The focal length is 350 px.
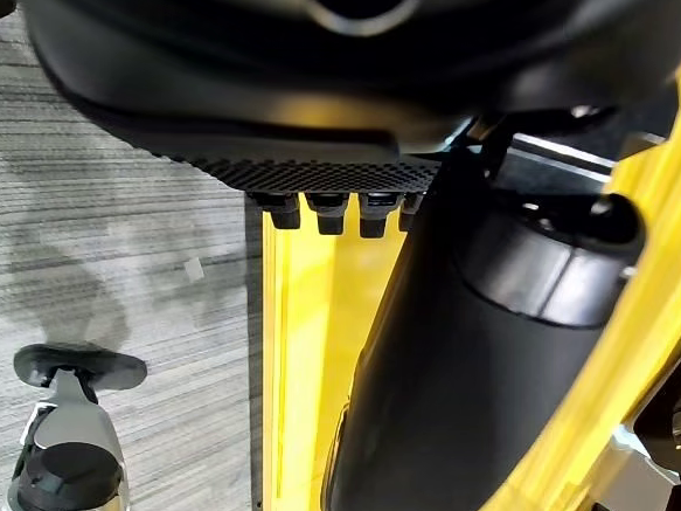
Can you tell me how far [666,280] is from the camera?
6.12 inches

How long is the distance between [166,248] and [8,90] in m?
0.255

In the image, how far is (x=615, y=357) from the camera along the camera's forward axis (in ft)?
0.584

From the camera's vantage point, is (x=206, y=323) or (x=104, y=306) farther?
(x=206, y=323)

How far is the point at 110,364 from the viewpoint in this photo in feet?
1.887

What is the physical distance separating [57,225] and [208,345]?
298 millimetres

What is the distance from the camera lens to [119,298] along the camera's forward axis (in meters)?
0.557

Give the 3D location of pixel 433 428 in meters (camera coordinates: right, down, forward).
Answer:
(0.016, 0.029, 0.059)

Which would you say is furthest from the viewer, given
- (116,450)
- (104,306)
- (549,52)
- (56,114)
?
(104,306)

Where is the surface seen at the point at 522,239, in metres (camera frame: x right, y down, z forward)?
(0.024, -0.002, 0.046)

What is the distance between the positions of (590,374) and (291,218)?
0.183 m

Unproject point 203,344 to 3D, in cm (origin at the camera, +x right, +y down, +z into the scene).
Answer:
(-24.7, 16.1, 65.1)

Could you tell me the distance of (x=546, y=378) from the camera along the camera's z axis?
0.051 m

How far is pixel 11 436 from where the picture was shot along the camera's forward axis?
548mm

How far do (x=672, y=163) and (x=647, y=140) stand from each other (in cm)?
13.4

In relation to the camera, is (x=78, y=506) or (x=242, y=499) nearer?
(x=78, y=506)

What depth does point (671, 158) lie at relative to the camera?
143 mm

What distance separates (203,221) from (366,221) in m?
0.463

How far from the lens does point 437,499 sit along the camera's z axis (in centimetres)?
6.6

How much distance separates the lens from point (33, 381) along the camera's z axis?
1.726ft

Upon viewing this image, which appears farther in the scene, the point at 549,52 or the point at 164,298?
the point at 164,298

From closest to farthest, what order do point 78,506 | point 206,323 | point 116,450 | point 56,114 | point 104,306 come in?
point 78,506
point 116,450
point 56,114
point 104,306
point 206,323

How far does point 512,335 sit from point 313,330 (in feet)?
1.651
